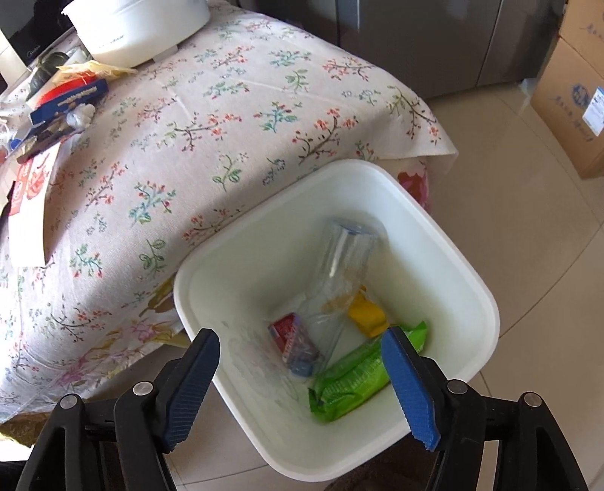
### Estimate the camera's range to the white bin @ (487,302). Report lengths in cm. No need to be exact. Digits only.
18

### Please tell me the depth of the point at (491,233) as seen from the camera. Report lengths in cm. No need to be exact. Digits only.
44

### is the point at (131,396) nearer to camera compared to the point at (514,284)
yes

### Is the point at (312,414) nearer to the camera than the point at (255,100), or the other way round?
point at (255,100)

